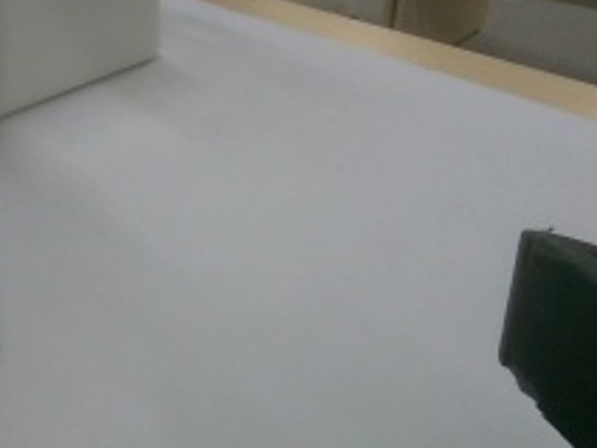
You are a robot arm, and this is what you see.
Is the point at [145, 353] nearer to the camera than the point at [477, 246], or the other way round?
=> point at [145, 353]
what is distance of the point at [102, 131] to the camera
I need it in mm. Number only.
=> 376
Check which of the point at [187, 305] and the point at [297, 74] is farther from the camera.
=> point at [297, 74]
